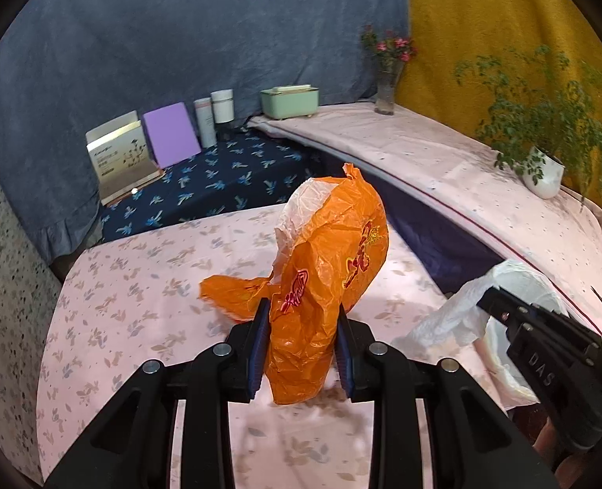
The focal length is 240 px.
- which is deeper the spot at pixel column 474, row 290 or the spot at pixel column 200, row 100
- the spot at pixel column 200, row 100
- Let me know the depth of the spot at pixel column 444, row 73.
- approx. 715 millimetres
- Is the camera more than 300 millimetres away from the spot at pixel column 194, row 167?
- yep
